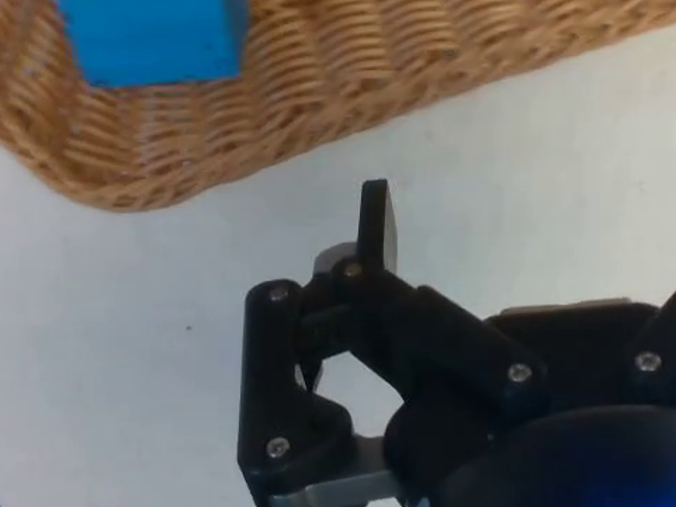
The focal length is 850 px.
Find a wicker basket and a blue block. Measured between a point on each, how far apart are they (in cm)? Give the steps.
Wicker basket: at (371, 31), depth: about 30.9 cm
Blue block: at (156, 14), depth: about 26.7 cm
Difference across the image: about 6.4 cm
Depth difference = 30.9 - 26.7 = 4.2 cm
Total distance = sqrt(difference across the image^2 + depth difference^2) = sqrt(6.4^2 + 4.2^2) = 7.7 cm
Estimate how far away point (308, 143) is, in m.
0.310
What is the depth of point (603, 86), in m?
0.364
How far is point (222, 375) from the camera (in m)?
0.473
